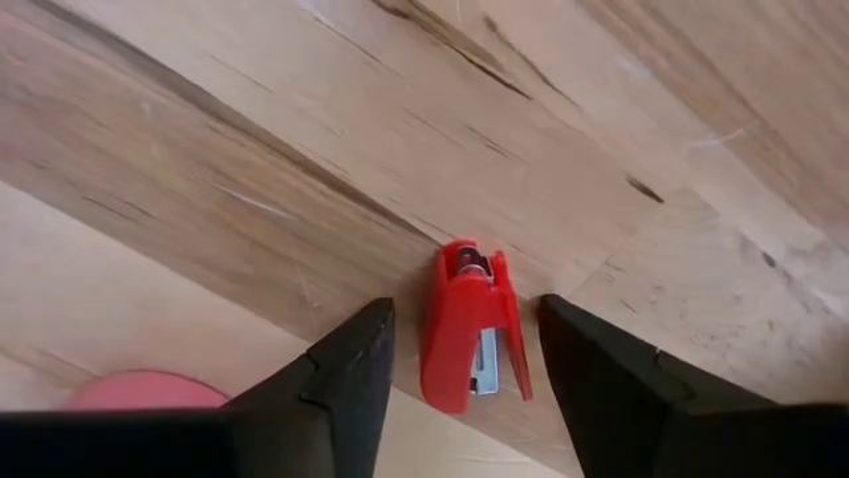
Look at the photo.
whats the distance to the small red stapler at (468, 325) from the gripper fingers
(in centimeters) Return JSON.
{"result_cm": 1.5}

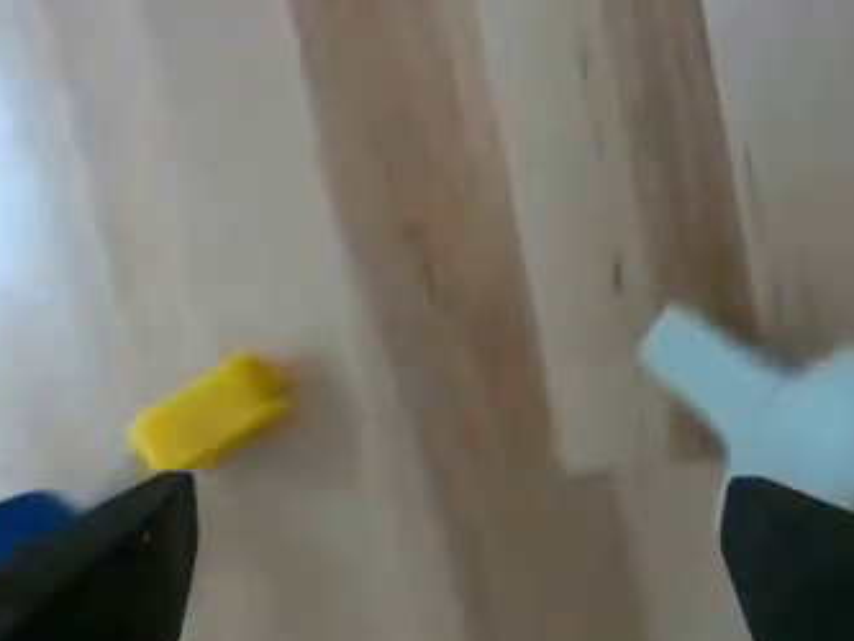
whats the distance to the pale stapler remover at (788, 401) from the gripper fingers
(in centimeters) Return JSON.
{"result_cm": 5.9}

